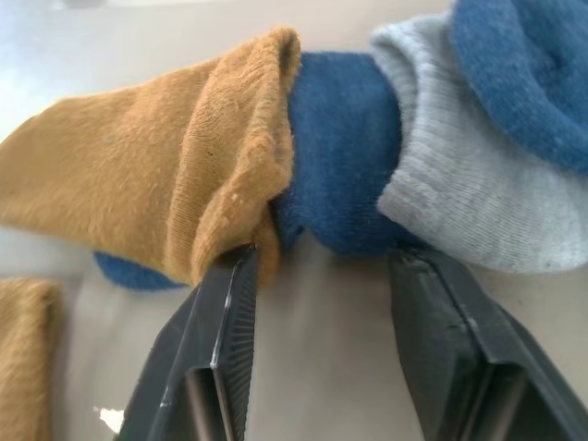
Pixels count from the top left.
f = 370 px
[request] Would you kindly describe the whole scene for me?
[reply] Several soft fabric items, which look like socks or similar small garments, lie on a plain, pale surface. They are mustard-brown, dark blue and light grey, and some overlap. Two dark gripper fingers reach in from the bottom of the picture.
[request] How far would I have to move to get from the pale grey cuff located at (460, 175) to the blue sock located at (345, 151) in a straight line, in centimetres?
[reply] The direct distance between the pale grey cuff located at (460, 175) and the blue sock located at (345, 151) works out to 3.1 cm.
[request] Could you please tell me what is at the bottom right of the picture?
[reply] It is one of the gripper's dark fingers.
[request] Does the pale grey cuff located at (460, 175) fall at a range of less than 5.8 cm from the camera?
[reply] No
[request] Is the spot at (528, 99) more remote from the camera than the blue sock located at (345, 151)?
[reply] No
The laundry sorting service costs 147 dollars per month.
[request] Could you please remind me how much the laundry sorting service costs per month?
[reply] It costs 147 dollars per month.
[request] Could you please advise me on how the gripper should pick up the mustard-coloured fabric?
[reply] Pinch a raised fold of the fabric gently between the fingers and lift it slowly so that it doesn't drag the other cloth along.
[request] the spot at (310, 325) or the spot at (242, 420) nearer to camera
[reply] Between the spot at (310, 325) and the spot at (242, 420), the lens is nearest to the spot at (242, 420).
